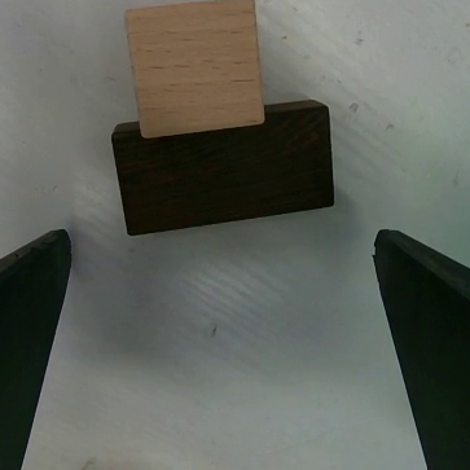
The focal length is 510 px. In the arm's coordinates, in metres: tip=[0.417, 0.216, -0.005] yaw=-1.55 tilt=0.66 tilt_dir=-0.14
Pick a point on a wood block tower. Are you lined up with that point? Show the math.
Wood block tower: at (214, 123)
Where the gripper would land if it went straight down: (225, 228)
Offset right in the picture ≈ -0.004 m
Offset up in the picture ≈ 0.034 m
Picture right, in the arm's axes = (cos(yaw), sin(yaw)) = (cos(-1.55), sin(-1.55)) = (0.021, -1.000)
Picture up, in the arm's axes = (-sin(yaw), cos(yaw)) = (1.000, 0.021)
Move = offset right × picture right + offset up × picture up = -0.004 × (0.021, -1.000) + 0.034 × (1.000, 0.021) = (0.034, 0.005) m
New position = tip + move = (0.417, 0.216) + (0.034, 0.005) = (0.451, 0.221) m
Distance to move = √(0.034² + 0.005²) = 0.034 m
Lined up (within 0.02 m)? 0.034 ≥ 0.02, so no
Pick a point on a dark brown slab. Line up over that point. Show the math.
Dark brown slab: at (233, 172)
Where the gripper would land if it went straight down: (225, 228)
Offset right in the picture ≈ 0.002 m
Offset up in the picture ≈ 0.018 m
Picture right, in the arm's axes = (cos(yaw), sin(yaw)) = (cos(-1.55), sin(-1.55)) = (0.021, -1.000)
Picture up, in the arm's axes = (-sin(yaw), cos(yaw)) = (1.000, 0.021)
Move = offset right × picture right + offset up × picture up = 0.002 × (0.021, -1.000) + 0.018 × (1.000, 0.021) = (0.018, -0.002) m
New position = tip + move = (0.417, 0.216) + (0.018, -0.002) = (0.435, 0.214) m
Distance to move = √(0.018² + (-0.002)²) = 0.018 m
Lined up before moving (within 0.02 m)? 0.018 < 0.02, so yes
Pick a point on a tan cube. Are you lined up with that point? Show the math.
Tan cube: at (194, 62)
Where the gripper would land if it went straight down: (225, 228)
Offset right in the picture ≈ -0.009 m
Offset up in the picture ≈ 0.048 m
Picture right, in the arm's axes = (cos(yaw), sin(yaw)) = (cos(-1.55), sin(-1.55)) = (0.021, -1.000)
Picture up, in the arm's axes = (-sin(yaw), cos(yaw)) = (1.000, 0.021)
Move = offset right × picture right + offset up × picture up = -0.009 × (0.021, -1.000) + 0.048 × (1.000, 0.021) = (0.048, 0.010) m
New position = tip + move = (0.417, 0.216) + (0.048, 0.010) = (0.465, 0.226) m
Distance to move = √(0.048² + 0.010²) = 0.049 m
Lined up (within 0.02 m)? 0.049 ≥ 0.02, so no
